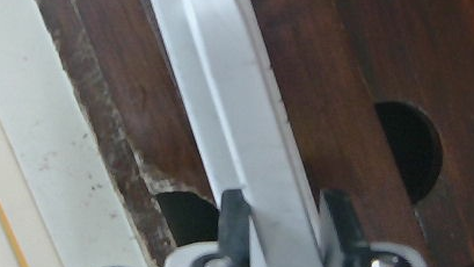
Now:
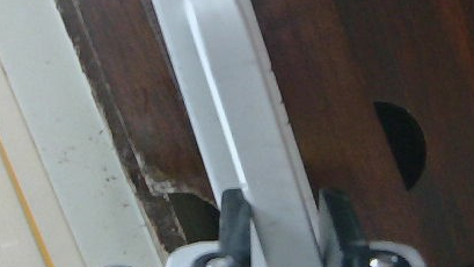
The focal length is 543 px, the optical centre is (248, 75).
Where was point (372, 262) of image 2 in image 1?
on the gripper
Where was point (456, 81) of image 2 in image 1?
out of view
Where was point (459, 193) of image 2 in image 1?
out of view
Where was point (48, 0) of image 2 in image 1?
out of view
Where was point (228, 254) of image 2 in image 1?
on the gripper
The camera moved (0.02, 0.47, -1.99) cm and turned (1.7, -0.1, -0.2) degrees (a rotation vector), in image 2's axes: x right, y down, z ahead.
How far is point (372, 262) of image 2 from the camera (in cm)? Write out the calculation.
In image 1: it moves with the camera, so can't triangulate
Depth: about 10.9 cm
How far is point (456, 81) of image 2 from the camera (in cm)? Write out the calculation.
In image 1: out of view, so can't triangulate
Depth: about 21.5 cm
